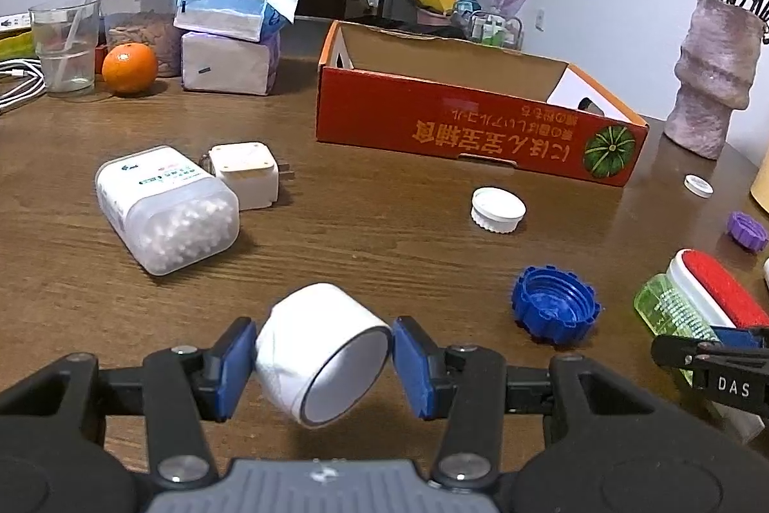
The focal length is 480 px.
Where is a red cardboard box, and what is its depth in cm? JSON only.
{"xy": [444, 98], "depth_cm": 39.7}
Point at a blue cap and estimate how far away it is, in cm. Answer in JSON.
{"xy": [555, 307], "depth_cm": 25.5}
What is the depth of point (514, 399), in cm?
9.6
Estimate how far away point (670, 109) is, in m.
0.963
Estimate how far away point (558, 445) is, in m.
0.061
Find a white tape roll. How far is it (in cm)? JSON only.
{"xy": [322, 350], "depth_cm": 13.1}
